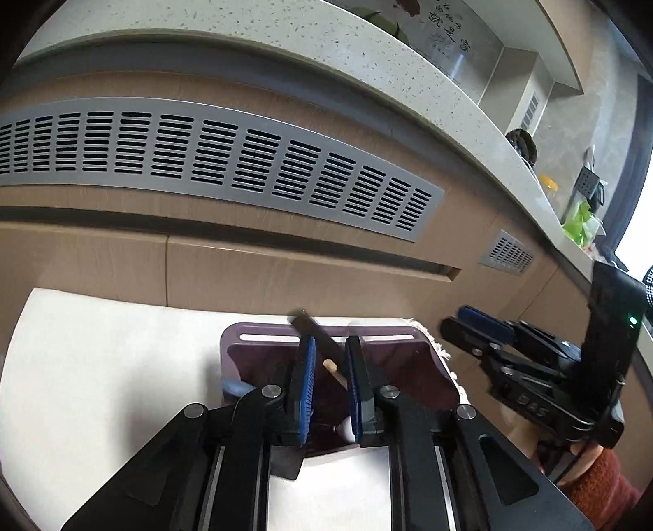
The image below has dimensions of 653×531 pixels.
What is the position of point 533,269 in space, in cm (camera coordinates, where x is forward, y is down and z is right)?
(56.2, 0.5, 60.6)

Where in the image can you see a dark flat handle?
(317,330)

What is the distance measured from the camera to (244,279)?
0.271 meters

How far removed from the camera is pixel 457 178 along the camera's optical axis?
275 millimetres

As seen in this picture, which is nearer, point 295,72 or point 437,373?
point 295,72

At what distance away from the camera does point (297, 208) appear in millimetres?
238

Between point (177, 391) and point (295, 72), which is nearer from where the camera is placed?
point (295, 72)

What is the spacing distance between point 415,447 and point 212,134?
223 millimetres

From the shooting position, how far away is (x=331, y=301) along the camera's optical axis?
1.119 feet

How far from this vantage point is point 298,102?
0.573 feet

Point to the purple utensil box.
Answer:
[413, 368]

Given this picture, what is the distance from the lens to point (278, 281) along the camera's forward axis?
0.289m

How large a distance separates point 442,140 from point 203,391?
0.357m

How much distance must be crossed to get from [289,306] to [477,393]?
0.772 metres

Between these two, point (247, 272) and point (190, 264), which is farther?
point (247, 272)

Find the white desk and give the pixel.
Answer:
(101, 368)

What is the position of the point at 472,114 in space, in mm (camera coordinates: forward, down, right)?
(193, -156, 148)

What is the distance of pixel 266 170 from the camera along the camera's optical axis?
0.667ft

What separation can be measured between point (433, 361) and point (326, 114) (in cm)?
24.0

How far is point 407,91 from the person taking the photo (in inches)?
6.59
